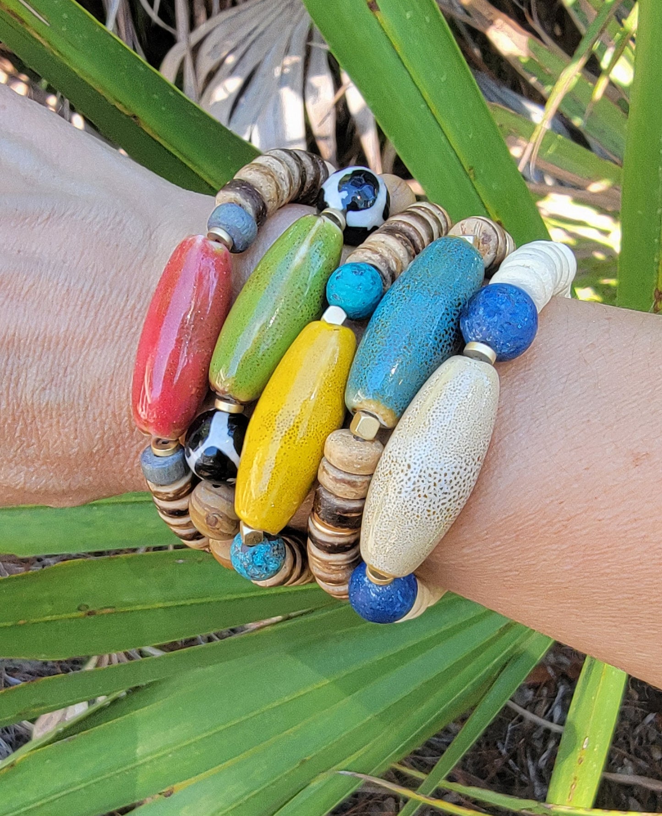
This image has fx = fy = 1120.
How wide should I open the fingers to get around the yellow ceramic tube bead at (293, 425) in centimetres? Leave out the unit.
1.3
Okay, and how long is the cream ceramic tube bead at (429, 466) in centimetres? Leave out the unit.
3.9
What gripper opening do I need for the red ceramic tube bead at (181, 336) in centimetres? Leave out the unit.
1.4
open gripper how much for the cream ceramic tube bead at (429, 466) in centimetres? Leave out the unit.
1.6
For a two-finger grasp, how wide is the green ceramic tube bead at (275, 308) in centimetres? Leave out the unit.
1.3
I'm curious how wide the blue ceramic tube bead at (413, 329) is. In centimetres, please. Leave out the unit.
1.6
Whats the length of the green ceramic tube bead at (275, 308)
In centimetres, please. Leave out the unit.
3.7
